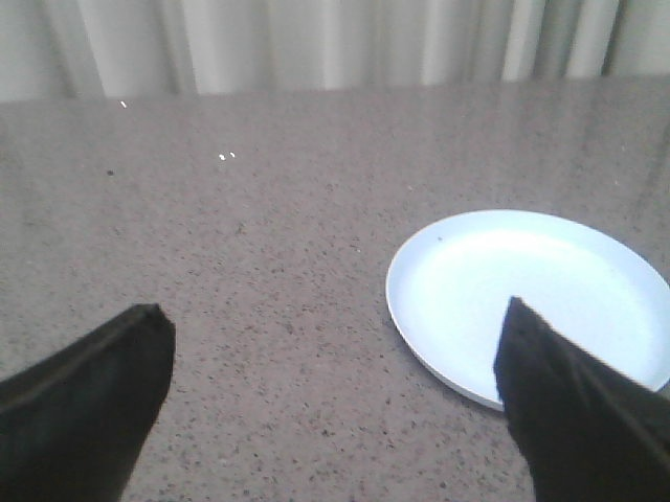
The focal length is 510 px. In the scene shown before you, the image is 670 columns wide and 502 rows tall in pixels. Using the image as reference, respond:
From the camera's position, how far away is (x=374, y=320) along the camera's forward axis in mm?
355

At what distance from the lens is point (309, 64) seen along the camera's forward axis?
68.4 centimetres

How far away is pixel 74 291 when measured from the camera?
392mm

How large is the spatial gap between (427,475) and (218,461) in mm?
112

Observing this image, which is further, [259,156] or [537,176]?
[259,156]

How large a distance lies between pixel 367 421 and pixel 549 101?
19.13 inches

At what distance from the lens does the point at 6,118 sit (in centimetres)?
66.5

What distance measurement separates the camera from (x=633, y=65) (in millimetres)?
696

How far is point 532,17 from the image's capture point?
2.101 feet

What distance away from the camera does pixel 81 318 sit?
1.212 feet

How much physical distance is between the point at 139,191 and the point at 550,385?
478 millimetres

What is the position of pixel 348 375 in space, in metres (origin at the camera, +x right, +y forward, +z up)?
(0.008, 0.320, -0.092)

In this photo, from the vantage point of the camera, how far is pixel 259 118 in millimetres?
626

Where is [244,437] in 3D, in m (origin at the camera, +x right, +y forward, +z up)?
(-0.051, 0.290, -0.118)

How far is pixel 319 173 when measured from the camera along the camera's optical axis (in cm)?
51.6

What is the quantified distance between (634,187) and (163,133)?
1.634ft

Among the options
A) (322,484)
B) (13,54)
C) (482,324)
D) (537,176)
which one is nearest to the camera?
(322,484)

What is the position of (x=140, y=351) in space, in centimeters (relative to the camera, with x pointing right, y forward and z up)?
(-3.5, 9.2, -2.2)

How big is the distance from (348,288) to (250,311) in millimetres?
73

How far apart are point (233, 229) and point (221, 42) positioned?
324 millimetres

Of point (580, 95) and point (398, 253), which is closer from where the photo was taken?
point (398, 253)

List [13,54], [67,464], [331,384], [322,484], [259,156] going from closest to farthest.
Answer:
1. [67,464]
2. [322,484]
3. [331,384]
4. [259,156]
5. [13,54]

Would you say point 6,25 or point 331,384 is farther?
point 6,25
